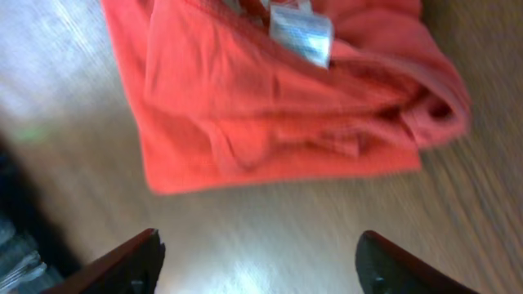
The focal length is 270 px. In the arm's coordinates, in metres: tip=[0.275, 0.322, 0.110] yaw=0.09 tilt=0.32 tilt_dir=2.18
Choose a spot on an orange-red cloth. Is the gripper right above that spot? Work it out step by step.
Orange-red cloth: pixel (251, 117)
Spot straight below the gripper: (282, 173)
Offset right in the image ≈ -0.018 m
Offset up in the image ≈ 0.042 m
Image right, in the arm's axes = (cos(yaw), sin(yaw)) = (cos(0.09), sin(0.09)) = (0.996, 0.090)
Image up, in the arm's axes = (-sin(yaw), cos(yaw)) = (-0.090, 0.996)
Move = offset right · image right + offset up · image up = -0.018 · (0.996, 0.090) + 0.042 · (-0.090, 0.996) = (-0.022, 0.040) m
New position = tip + move = (0.275, 0.322) + (-0.022, 0.040) = (0.253, 0.362) m
Distance to move = √((-0.022)² + 0.040²) = 0.046 m
Lined up (within 0.02 m)? 0.046 ≥ 0.02, so no
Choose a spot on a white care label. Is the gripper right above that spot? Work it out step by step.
White care label: pixel (300, 29)
Spot straight below the gripper: (282, 173)
Offset right in the image ≈ 0.012 m
Offset up in the image ≈ 0.088 m
Image right, in the arm's axes = (cos(yaw), sin(yaw)) = (cos(0.09), sin(0.09)) = (0.996, 0.090)
Image up, in the arm's axes = (-sin(yaw), cos(yaw)) = (-0.090, 0.996)
Move = offset right · image right + offset up · image up = 0.012 · (0.996, 0.090) + 0.088 · (-0.090, 0.996) = (0.004, 0.089) m
New position = tip + move = (0.275, 0.322) + (0.004, 0.089) = (0.279, 0.411) m
Distance to move = √(0.004² + 0.089²) = 0.089 m
Lined up (within 0.02 m)? 0.089 ≥ 0.02, so no
